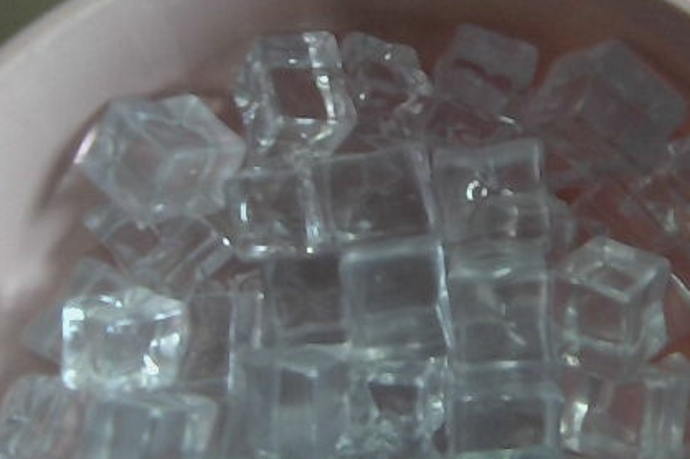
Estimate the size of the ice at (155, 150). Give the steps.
Physical span: about 3.1 cm
Opposite edges: (107, 106), (217, 207)
Span in pixels = sqrt((217 - 107)^2 + (207 - 106)^2) = 149 px
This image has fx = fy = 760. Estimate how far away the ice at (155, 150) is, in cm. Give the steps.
Depth = focal length * physical span / span in pixels = 760 * 3.1 / 149 = 15.8 cm
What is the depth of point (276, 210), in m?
0.169
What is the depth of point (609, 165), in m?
0.167
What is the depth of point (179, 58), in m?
0.160
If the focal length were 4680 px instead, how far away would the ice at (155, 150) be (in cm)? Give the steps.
Depth = focal length * physical span / span in pixels = 4680 * 3.1 / 149 = 97.4 cm
